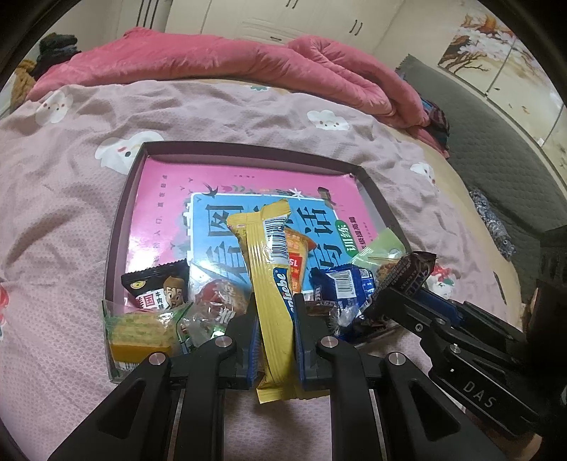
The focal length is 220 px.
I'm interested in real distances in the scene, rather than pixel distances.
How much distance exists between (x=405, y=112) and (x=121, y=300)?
1.198 metres

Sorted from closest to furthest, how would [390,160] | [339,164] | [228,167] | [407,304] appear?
[407,304] < [228,167] < [339,164] < [390,160]

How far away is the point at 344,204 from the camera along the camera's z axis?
0.905ft

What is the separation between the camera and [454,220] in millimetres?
401

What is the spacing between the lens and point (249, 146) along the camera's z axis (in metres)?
0.238

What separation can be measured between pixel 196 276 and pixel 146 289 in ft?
0.118

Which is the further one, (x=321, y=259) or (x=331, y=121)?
(x=331, y=121)

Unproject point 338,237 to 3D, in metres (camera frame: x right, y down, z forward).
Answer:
(0.067, -0.006, 0.242)

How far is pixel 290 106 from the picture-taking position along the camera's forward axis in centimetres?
36.1

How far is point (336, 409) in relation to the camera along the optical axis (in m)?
0.049

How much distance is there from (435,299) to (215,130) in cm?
31.2

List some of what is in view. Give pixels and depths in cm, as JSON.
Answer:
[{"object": "yellow bar", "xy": [269, 283], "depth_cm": 10.3}, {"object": "tray", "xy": [117, 227], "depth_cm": 13.5}, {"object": "pink book", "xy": [170, 198], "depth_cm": 19.3}, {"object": "blue packet", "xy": [349, 283], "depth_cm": 17.8}, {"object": "black packet", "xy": [159, 287], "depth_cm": 12.5}]

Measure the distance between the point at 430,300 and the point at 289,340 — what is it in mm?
106

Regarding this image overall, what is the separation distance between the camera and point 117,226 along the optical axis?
5.33 inches

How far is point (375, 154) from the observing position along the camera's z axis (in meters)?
0.371

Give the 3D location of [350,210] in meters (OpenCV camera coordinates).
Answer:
(0.094, -0.043, 0.274)

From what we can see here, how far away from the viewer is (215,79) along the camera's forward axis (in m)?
0.451

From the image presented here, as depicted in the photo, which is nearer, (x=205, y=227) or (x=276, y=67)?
(x=205, y=227)
